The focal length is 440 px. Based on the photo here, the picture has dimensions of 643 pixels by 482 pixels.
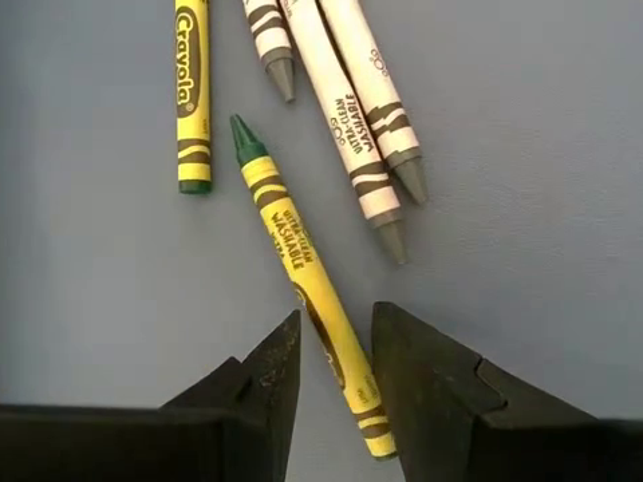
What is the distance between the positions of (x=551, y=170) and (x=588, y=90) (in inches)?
0.76

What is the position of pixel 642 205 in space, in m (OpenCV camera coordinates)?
(0.071, -0.008, 0.101)

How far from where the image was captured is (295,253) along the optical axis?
109 millimetres

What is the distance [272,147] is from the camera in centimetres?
11.7

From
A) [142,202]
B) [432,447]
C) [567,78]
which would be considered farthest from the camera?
[142,202]

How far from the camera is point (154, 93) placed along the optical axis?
0.123 meters

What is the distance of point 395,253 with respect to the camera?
0.108 meters

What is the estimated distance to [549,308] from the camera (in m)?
0.104

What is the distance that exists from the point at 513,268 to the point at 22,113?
151mm

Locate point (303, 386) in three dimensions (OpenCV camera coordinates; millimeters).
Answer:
(-5, 39, 116)

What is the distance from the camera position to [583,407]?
0.339ft

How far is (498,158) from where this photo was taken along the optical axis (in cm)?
10.6

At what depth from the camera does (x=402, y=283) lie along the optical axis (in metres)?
0.111

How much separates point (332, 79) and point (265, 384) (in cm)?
7.5

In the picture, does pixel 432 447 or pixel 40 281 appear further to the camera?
pixel 40 281

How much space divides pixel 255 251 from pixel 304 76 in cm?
4.8

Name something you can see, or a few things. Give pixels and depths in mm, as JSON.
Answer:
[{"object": "green crayon", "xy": [306, 284], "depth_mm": 109}]

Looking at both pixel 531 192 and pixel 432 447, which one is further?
pixel 531 192
